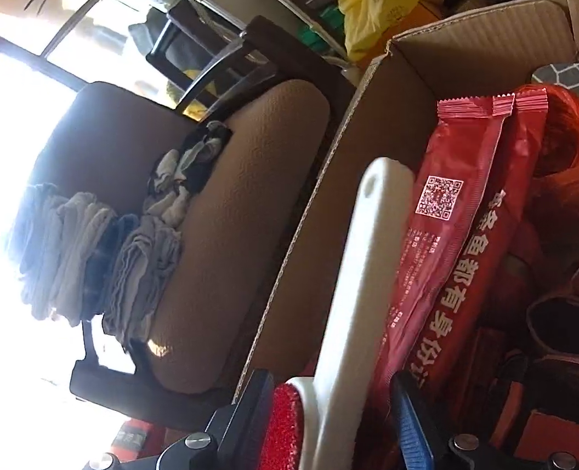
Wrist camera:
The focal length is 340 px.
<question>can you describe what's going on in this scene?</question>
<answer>a gripper is reaching into an open cardboard box, with a white-handled tool with a fuzzy red pad near its fingers. the box also holds shiny red packets with white chinese characters and other red items. beside it is a brown padded chair with folded clothes on it, and there's a bright light behind.</answer>
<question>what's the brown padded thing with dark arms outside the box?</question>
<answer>it's a chair with folded clothes on it.</answer>
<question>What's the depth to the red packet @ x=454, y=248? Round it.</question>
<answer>Approx. 12 cm.</answer>
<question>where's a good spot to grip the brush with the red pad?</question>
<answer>by its long handle</answer>
